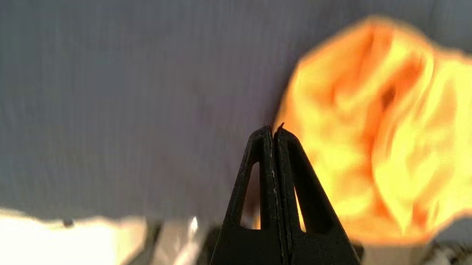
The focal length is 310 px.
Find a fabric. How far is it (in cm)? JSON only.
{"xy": [412, 116], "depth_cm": 20.0}
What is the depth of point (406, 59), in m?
0.190
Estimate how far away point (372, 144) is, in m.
0.228
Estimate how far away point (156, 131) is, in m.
0.194
